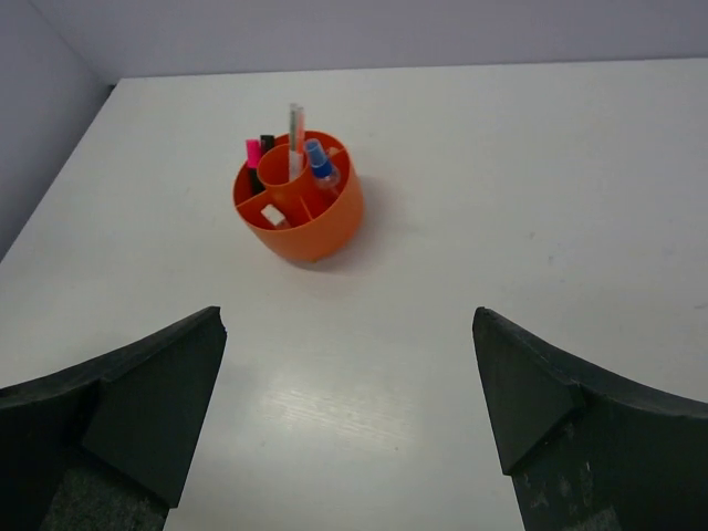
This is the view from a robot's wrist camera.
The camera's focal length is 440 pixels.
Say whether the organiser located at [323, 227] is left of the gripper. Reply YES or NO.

YES

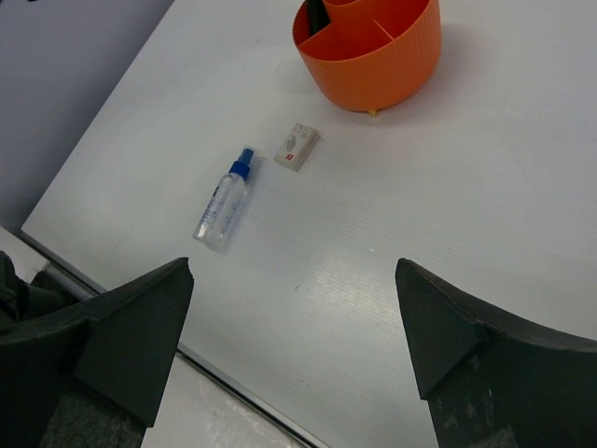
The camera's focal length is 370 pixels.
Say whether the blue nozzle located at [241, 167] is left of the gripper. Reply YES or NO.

YES

